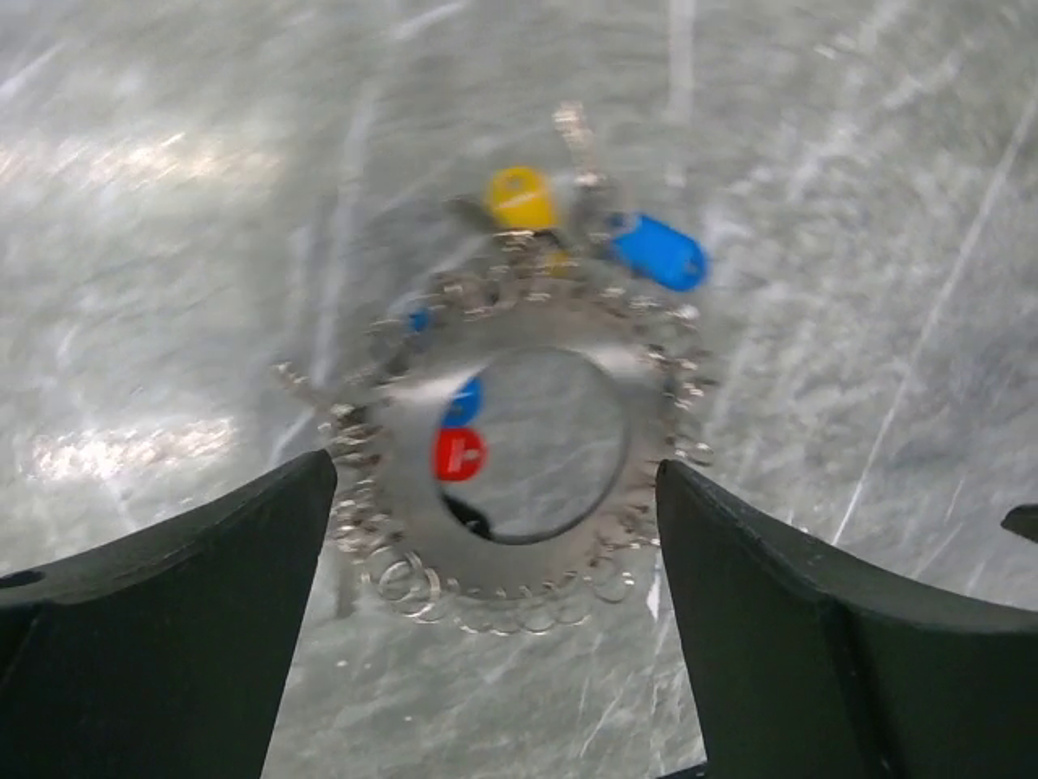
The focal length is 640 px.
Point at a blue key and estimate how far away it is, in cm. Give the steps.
Pixel: (657, 252)
Endpoints: (649, 277), (675, 230)
Apparent span = √((675 − 649)² + (277 − 230)²) = 54 px
True span ≈ 2.1 cm
Distance from the camera = focal length × true span ÷ apparent span = 640 × 2.1 ÷ 54 = 24.9 cm
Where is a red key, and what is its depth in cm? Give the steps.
Pixel: (459, 445)
Endpoints: (459, 427), (459, 481)
Apparent span = 481 − 427 = 54 px
True span ≈ 2.2 cm
Distance from the camera = focal length × true span ÷ apparent span = 640 × 2.2 ÷ 54 = 26.1 cm
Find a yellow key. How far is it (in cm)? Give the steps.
Pixel: (521, 203)
Endpoints: (485, 198), (552, 198)
Apparent span = 552 − 485 = 67 px
True span ≈ 2.6 cm
Distance from the camera = focal length × true span ÷ apparent span = 640 × 2.6 ÷ 67 = 24.8 cm
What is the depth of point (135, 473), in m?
0.220
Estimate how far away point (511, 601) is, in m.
0.283
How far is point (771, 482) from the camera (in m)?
0.314
